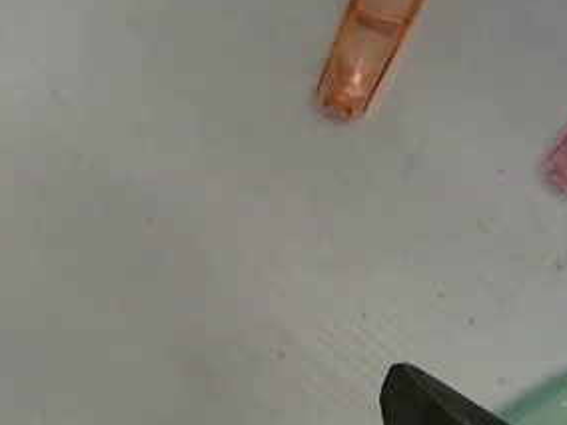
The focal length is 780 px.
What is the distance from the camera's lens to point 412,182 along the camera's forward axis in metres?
0.300

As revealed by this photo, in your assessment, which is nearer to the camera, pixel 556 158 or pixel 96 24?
pixel 556 158

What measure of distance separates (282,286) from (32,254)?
0.313 feet

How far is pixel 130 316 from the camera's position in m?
0.284

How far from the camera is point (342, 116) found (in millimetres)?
306

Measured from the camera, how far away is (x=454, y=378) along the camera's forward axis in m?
0.281

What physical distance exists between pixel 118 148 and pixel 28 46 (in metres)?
0.058

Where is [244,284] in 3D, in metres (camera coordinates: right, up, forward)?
(-0.015, -0.027, 0.288)

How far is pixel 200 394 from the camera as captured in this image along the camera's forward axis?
0.277 m

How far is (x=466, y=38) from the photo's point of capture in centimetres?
31.6

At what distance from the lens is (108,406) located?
275 mm

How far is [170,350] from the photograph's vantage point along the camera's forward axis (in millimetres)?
281

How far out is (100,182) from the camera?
0.298m

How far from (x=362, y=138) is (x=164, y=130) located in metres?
0.076

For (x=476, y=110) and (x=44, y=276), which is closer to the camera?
(x=44, y=276)

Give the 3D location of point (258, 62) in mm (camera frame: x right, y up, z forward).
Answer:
(-10, 58, 313)

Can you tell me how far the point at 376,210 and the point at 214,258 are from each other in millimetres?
63

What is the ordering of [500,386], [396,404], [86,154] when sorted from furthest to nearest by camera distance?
1. [86,154]
2. [500,386]
3. [396,404]

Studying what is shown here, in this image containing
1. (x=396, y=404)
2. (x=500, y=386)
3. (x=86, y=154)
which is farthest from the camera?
(x=86, y=154)

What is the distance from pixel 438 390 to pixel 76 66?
230 millimetres

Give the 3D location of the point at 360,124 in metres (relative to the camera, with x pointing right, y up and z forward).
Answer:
(0.028, 0.033, 0.306)

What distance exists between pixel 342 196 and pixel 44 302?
0.388 ft
